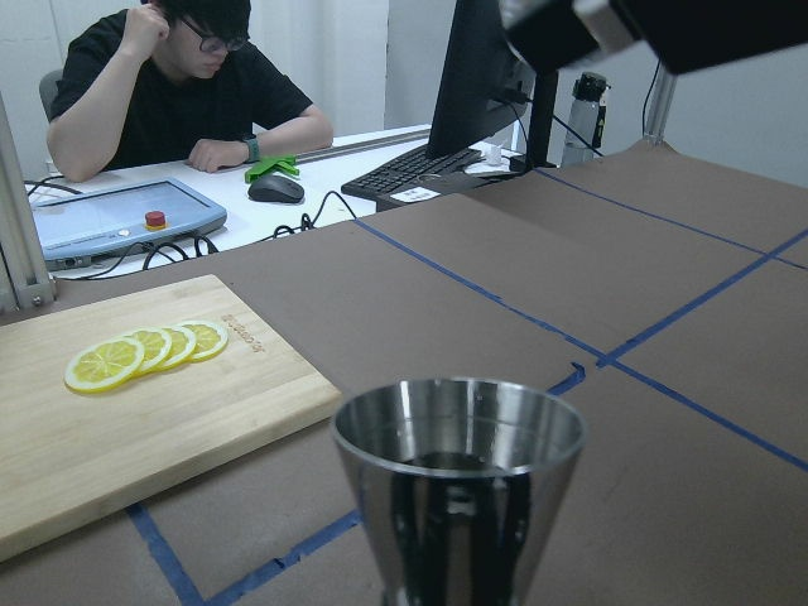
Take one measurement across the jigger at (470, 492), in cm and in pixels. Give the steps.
Physical size ~ 3.7 cm
Edge pixels: (354, 492), (563, 492)
Size in pixels = 563 - 354 = 209 px
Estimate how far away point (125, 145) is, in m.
1.248
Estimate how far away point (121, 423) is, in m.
0.404
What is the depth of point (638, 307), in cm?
63.6
